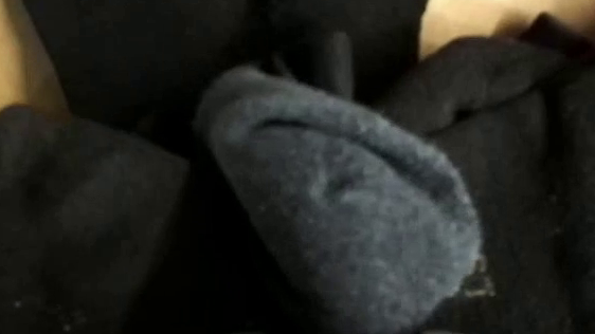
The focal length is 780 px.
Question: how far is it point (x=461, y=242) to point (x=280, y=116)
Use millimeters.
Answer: 39 mm

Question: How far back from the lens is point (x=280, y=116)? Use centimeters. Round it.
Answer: 14 cm

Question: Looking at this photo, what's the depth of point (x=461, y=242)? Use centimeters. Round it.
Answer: 14 cm

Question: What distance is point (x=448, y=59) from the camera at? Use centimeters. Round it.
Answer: 17 cm

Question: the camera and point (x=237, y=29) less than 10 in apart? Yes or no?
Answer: yes

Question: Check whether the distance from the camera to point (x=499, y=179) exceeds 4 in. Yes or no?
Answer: yes

